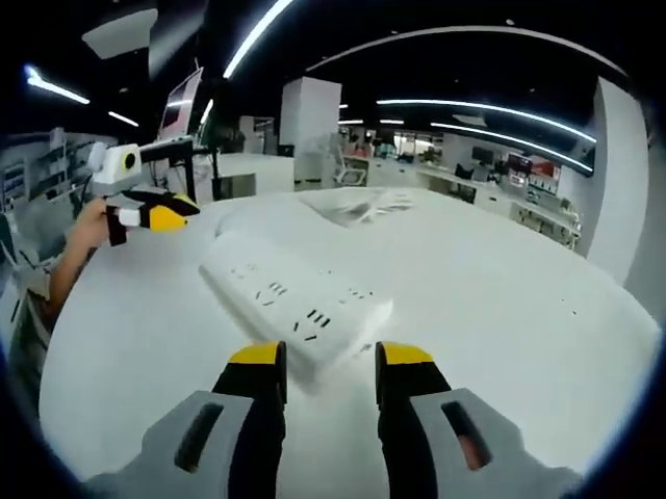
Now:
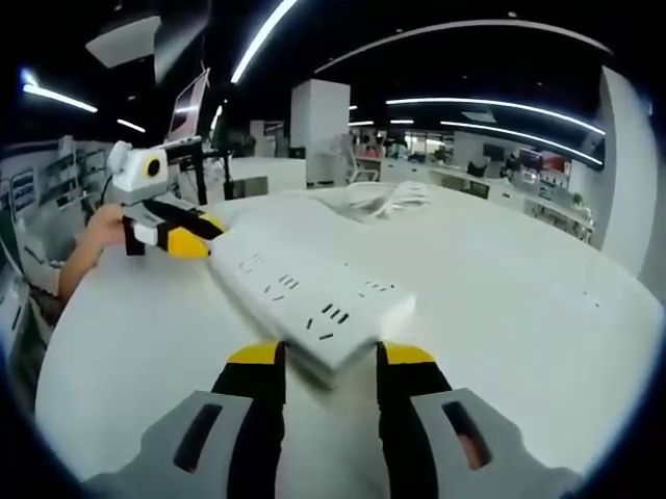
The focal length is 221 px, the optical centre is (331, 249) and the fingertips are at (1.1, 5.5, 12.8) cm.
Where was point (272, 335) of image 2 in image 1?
[263, 336]
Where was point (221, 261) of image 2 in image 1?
[213, 266]
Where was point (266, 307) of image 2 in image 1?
[257, 310]
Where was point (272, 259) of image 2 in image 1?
[261, 267]
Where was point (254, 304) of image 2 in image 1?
[246, 306]
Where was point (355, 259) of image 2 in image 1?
[338, 265]
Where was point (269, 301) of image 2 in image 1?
[259, 306]
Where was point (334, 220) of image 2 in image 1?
[319, 225]
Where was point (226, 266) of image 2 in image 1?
[218, 271]
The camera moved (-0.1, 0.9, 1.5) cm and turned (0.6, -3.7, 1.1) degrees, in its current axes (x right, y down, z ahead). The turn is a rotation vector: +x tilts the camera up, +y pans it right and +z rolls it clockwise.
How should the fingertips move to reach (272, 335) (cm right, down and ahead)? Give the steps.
In image 1: (263, 336)
Lens distortion: small
Corrected for the turn = (263, 336) rotated by (-0.6, 3.7, -1.1) degrees = (280, 338)
Shift in x = 280 − 272 = 8 px, too small to triangulate
Estimated depth ≈ 13.8 cm
Right of the camera ≈ -4.0 cm
Down from the camera ≈ 5.8 cm
Offset = (right, down, depth) − fingertips = (-4.0, 5.8, 13.8) − (1.1, 5.5, 12.8) = (-5.1, 0.3, 1.0) cm
Would the fingertips close on that exact spot? no
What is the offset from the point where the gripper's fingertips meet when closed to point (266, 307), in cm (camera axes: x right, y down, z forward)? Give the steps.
In image 1: (257, 310)
Lens distortion: small
Corrected for the turn = (257, 310) rotated by (-0.6, 3.7, -1.1) degrees = (274, 313)
Shift in x = 274 − 266 = 8 px, too small to triangulate
Estimated depth ≈ 14.0 cm
Right of the camera ≈ -4.3 cm
Down from the camera ≈ 3.9 cm
Offset = (right, down, depth) − fingertips = (-4.3, 3.9, 14.0) − (1.1, 5.5, 12.8) = (-5.4, -1.6, 1.2) cm
Would the fingertips close on that exact spot? no
